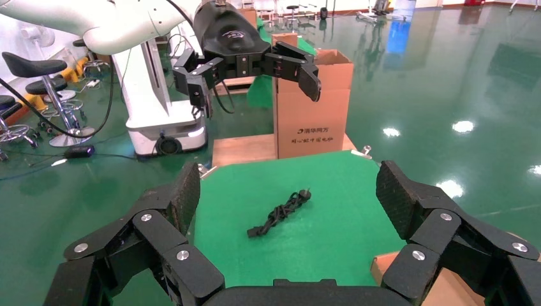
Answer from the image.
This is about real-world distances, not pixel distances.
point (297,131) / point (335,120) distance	0.22 m
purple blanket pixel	purple blanket not visible
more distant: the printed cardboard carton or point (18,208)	point (18,208)
